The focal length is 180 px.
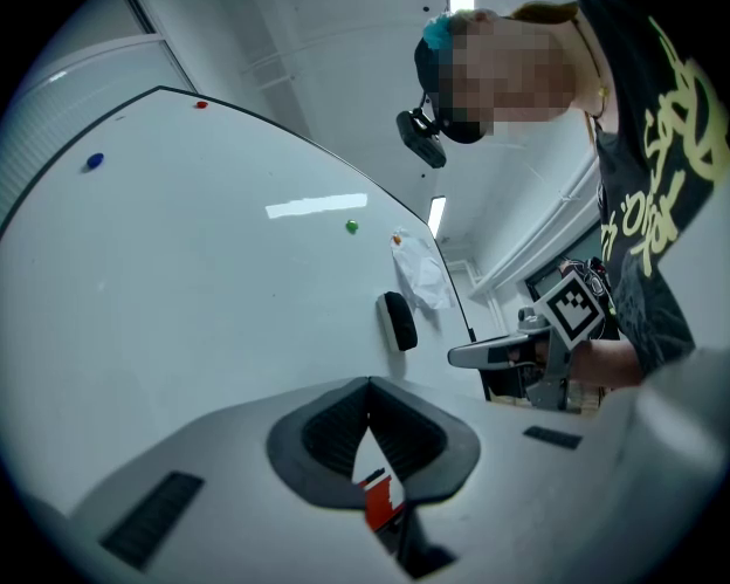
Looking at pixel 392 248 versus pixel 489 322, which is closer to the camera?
pixel 392 248

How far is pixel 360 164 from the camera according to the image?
79.50 inches

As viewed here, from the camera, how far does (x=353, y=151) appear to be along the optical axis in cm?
185.5

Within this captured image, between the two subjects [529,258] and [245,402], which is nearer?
[245,402]

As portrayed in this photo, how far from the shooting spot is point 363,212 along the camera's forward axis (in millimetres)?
453

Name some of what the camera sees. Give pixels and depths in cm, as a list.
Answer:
- eraser [399,322]: 30.2 cm

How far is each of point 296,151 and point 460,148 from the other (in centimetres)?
248.7

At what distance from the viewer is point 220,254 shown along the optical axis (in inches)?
6.97

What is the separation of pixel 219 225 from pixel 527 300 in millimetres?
3784

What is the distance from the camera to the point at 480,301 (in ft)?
10.76

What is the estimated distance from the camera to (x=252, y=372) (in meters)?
0.16

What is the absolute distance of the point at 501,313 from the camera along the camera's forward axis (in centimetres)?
301.6

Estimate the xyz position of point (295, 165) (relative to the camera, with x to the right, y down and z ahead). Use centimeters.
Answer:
(-15.9, -28.9, 34.1)

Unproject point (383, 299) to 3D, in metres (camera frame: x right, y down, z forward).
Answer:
(0.034, 0.013, 0.327)

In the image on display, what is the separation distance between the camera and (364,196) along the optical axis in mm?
504

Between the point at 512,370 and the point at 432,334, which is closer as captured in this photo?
the point at 512,370

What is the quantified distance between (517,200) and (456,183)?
3.210ft

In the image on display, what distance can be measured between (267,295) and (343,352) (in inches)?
5.06
